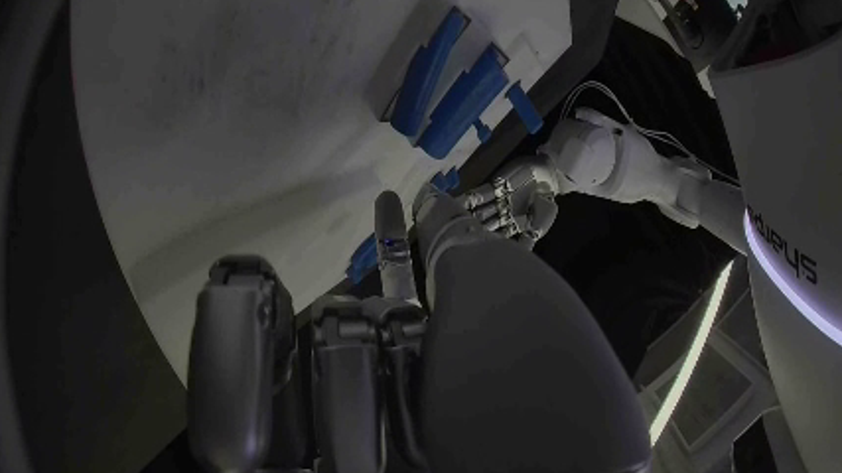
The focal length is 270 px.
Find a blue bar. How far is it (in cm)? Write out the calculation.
Pixel: (426, 64)
Edge pixels: (399, 131), (454, 9)
Size in pixels = sqrt((454 - 399)^2 + (131 - 9)^2) = 134 px
Actual size ≈ 5.1 cm
Distance from the camera = focal length * actual size / size in pixels = 270 * 5.1 / 134 = 10.3 cm
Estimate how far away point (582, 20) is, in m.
0.225
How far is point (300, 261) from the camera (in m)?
0.183
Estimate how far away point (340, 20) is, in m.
0.070
